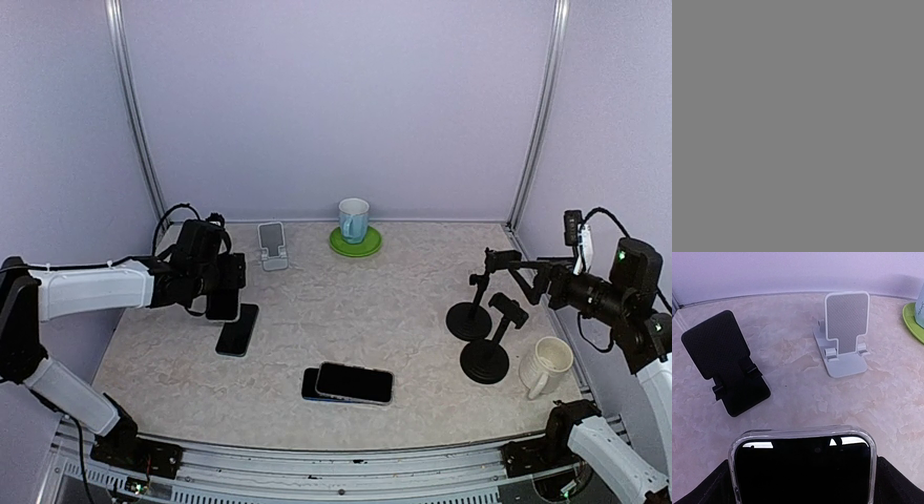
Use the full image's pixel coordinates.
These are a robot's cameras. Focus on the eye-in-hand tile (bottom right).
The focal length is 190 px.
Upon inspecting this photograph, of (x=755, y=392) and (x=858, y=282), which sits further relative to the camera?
(x=858, y=282)

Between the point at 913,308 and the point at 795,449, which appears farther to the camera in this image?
the point at 913,308

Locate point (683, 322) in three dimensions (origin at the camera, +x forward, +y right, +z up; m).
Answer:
(0.371, -0.274, 0.132)

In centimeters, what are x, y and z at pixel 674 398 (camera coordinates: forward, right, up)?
(27.2, -21.5, -3.6)

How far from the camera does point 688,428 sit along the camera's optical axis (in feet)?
0.806

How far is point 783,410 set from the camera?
259 millimetres

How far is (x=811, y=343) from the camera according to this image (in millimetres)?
318

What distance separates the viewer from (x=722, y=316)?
0.192 meters

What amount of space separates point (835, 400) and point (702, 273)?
1.368 ft

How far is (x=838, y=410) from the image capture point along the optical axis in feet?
0.838

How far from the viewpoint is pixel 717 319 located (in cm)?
19.1

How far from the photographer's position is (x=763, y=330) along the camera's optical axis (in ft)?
1.107

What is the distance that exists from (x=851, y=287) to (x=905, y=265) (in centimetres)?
15.2

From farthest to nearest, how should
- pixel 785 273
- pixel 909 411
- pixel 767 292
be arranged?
1. pixel 767 292
2. pixel 785 273
3. pixel 909 411

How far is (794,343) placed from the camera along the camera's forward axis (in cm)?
31.9

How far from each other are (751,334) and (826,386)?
0.170m

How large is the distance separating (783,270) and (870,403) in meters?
0.338
